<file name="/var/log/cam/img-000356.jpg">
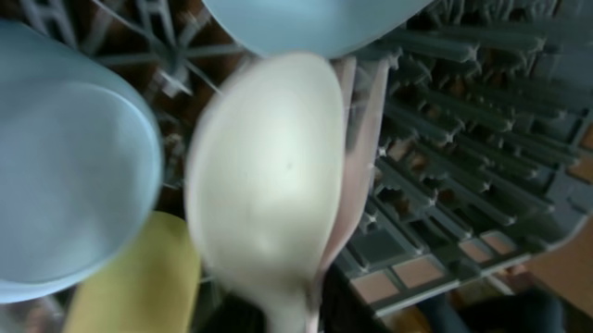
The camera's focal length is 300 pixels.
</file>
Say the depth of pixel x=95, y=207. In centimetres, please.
Maybe 13.2 cm.
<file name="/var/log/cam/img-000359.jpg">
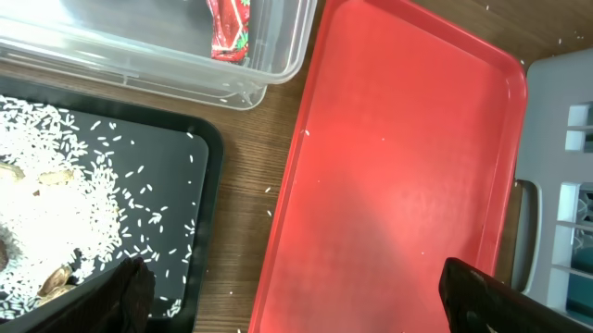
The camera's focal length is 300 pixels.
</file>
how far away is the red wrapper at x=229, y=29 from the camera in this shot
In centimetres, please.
I'd say 25.7 cm.
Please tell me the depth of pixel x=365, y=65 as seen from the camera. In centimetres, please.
About 32.3 cm from the camera.
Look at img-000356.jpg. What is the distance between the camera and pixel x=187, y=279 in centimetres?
Pixel x=187, y=279 sits about 19.2 cm away.
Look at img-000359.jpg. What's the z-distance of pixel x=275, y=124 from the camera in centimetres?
Roughly 29.4 cm.
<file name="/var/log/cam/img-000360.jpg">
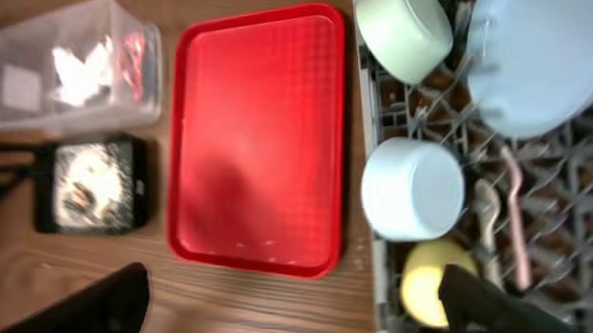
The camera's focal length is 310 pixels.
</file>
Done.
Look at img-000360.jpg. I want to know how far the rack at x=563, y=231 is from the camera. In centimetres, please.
Roughly 34.1 cm.
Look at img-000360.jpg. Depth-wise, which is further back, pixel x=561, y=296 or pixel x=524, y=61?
My answer is pixel x=561, y=296.
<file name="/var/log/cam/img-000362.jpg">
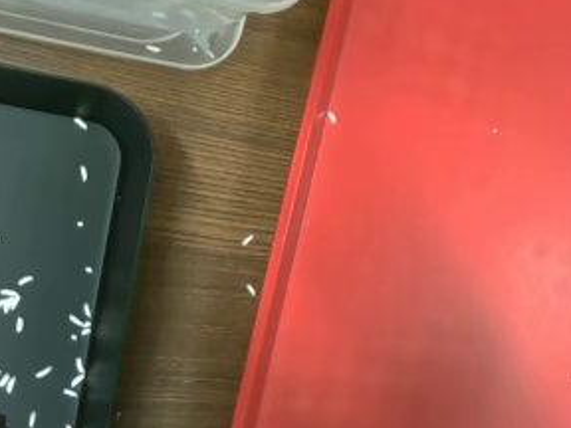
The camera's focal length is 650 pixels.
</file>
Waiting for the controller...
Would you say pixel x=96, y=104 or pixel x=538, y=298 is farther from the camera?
That's pixel x=538, y=298.
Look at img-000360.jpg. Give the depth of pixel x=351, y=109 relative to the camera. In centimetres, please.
Pixel x=351, y=109 sits about 44.6 cm away.
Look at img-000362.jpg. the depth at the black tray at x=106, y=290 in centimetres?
Estimated at 27.2 cm.
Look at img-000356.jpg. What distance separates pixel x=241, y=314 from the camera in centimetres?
Estimated at 6.5 cm.
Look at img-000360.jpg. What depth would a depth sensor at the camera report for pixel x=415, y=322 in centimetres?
Estimated at 37.2 cm.
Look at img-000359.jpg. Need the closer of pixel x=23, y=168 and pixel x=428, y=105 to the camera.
That would be pixel x=23, y=168.
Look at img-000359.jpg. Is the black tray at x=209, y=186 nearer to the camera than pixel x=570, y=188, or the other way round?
That would be the black tray at x=209, y=186.
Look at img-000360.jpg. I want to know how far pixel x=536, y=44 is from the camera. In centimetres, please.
It's 28.8 cm away.
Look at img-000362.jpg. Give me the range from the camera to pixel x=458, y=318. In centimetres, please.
32.5 cm.
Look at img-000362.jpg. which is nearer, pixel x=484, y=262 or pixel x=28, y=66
Going with pixel x=28, y=66.
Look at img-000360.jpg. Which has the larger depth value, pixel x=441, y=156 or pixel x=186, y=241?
That's pixel x=186, y=241.
